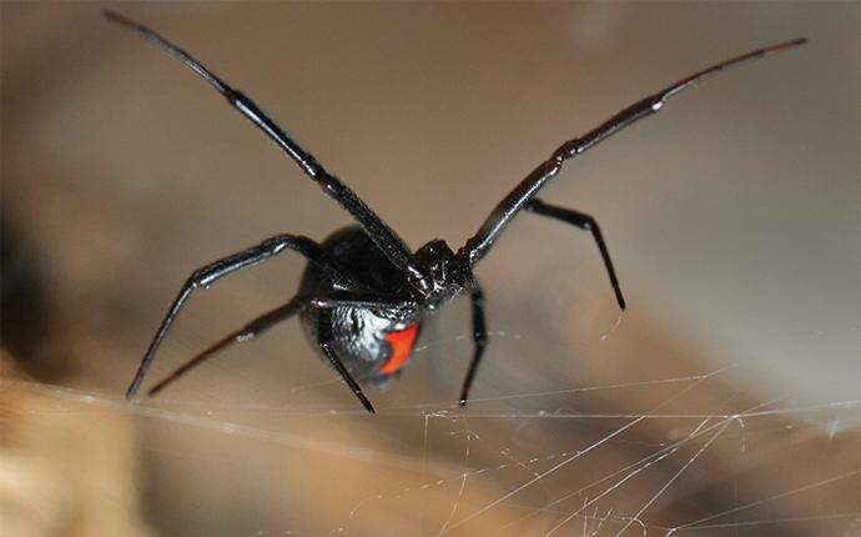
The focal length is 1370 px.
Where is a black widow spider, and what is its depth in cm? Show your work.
Pixel: (374, 261)
Endpoints: (160, 326), (804, 41)
Size in the image = sqrt((804 - 160)^2 + (326 - 41)^2) = 704 px
Physical size ≈ 3.4 cm
Depth = focal length * physical size / size in the image = 1370 * 3.4 / 704 = 6.6 cm
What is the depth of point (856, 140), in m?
0.08
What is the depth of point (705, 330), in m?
0.09
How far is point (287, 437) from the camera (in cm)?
8.0
